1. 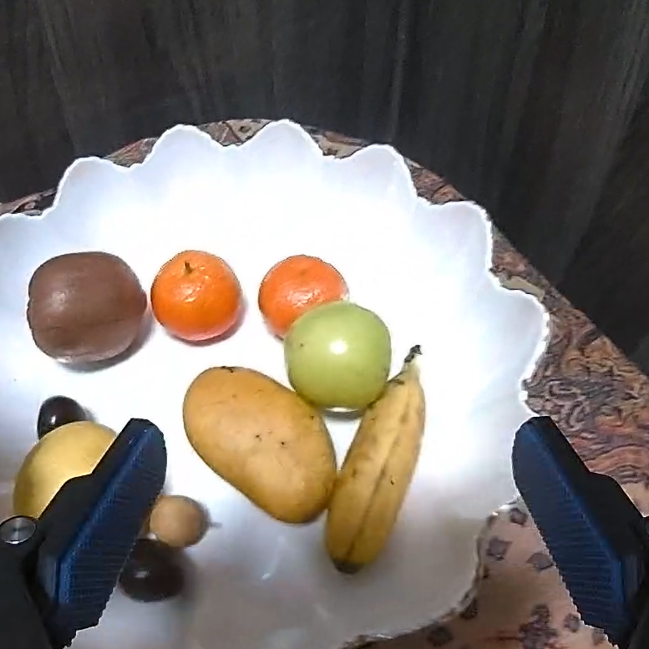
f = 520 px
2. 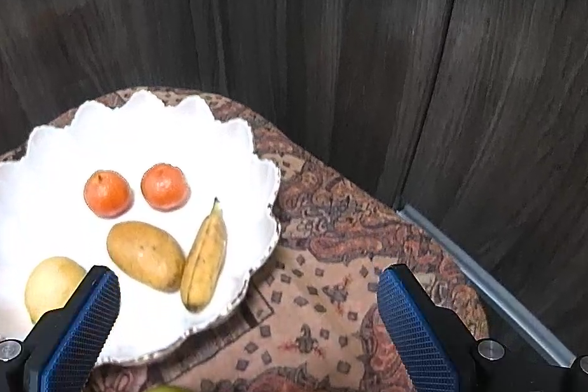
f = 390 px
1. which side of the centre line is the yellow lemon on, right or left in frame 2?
left
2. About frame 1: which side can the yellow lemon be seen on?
left
